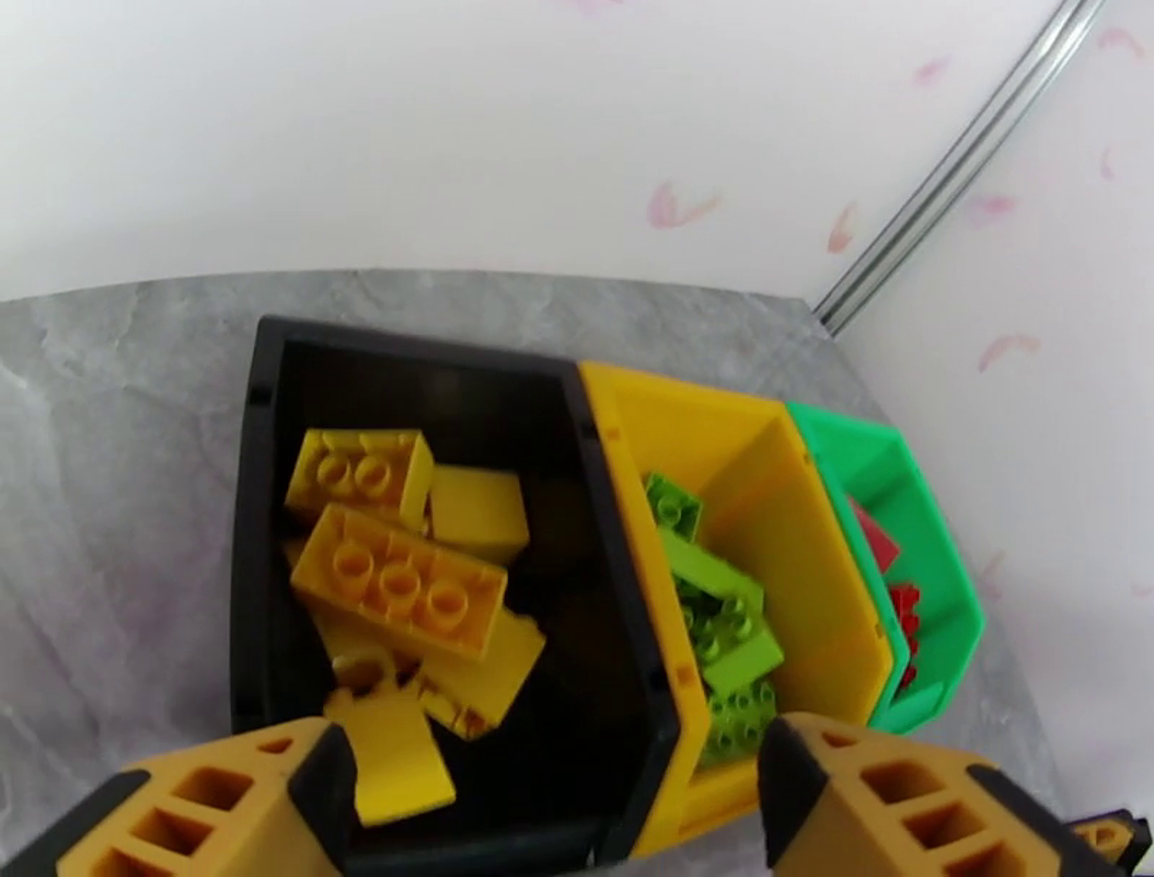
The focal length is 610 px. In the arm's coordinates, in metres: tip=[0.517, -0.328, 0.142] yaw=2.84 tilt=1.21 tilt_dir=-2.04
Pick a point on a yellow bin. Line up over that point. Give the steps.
Yellow bin: at (730, 449)
Spot straight below the gripper: (433, 799)
Error right in the picture ≈ 0.126 m
Error up in the picture ≈ 0.169 m
Picture right, in the arm's axes = (cos(yaw), sin(yaw)) = (cos(2.84), sin(2.84)) = (-0.955, 0.297)
Picture up, in the arm's axes = (-sin(yaw), cos(yaw)) = (-0.297, -0.955)
Move = error right * picture right + error up * picture up = 0.126 * (-0.955, 0.297) + 0.169 * (-0.297, -0.955) = (-0.171, -0.124) m
New position = tip + move = (0.517, -0.328) + (-0.171, -0.124) = (0.346, -0.452) m
Distance to move = sqrt((-0.171)^2 + (-0.124)^2) = 0.211 m
Lined up already (within 0.02 m)? 0.211 >= 0.02, so no
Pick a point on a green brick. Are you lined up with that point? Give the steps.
Green brick: at (675, 507)
Spot straight below the gripper: (433, 799)
Error right in the picture ≈ 0.106 m
Error up in the picture ≈ 0.144 m
Picture right, in the arm's axes = (cos(yaw), sin(yaw)) = (cos(2.84), sin(2.84)) = (-0.955, 0.297)
Picture up, in the arm's axes = (-sin(yaw), cos(yaw)) = (-0.297, -0.955)
Move = error right * picture right + error up * picture up = 0.106 * (-0.955, 0.297) + 0.144 * (-0.297, -0.955) = (-0.144, -0.106) m
New position = tip + move = (0.517, -0.328) + (-0.144, -0.106) = (0.373, -0.434) m
Distance to move = sqrt((-0.144)^2 + (-0.106)^2) = 0.179 m
Lined up (within 0.02 m)? 0.179 >= 0.02, so no
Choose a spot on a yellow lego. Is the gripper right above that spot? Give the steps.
Yellow lego: at (378, 470)
Spot straight below the gripper: (433, 799)
Error right in the picture ≈ -0.034 m
Error up in the picture ≈ 0.105 m
Picture right, in the arm's axes = (cos(yaw), sin(yaw)) = (cos(2.84), sin(2.84)) = (-0.955, 0.297)
Picture up, in the arm's axes = (-sin(yaw), cos(yaw)) = (-0.297, -0.955)
Move = error right * picture right + error up * picture up = -0.034 * (-0.955, 0.297) + 0.105 * (-0.297, -0.955) = (0.001, -0.110) m
New position = tip + move = (0.517, -0.328) + (0.001, -0.110) = (0.518, -0.438) m
Distance to move = sqrt(0.001^2 + (-0.110)^2) = 0.110 m
Lined up (within 0.02 m)? 0.110 >= 0.02, so no
